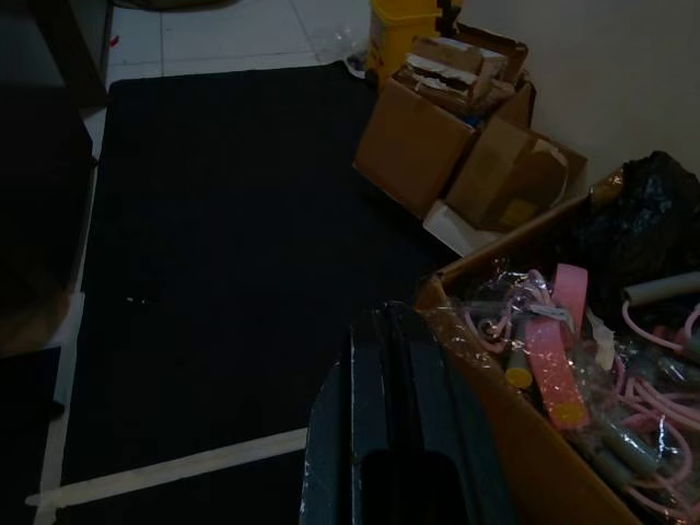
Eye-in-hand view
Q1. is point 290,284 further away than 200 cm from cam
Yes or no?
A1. No.

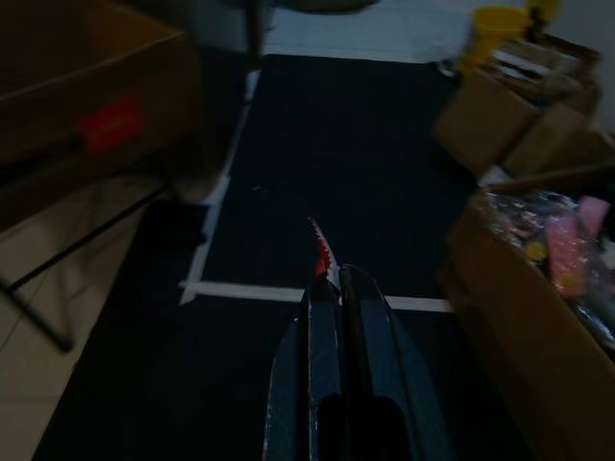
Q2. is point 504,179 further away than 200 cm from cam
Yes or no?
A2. No.

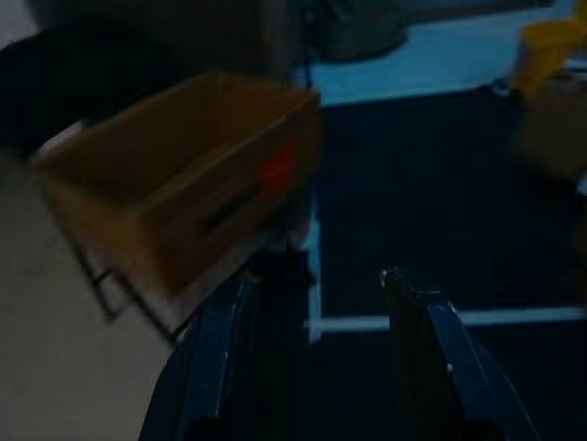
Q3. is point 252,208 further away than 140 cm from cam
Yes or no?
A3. No.

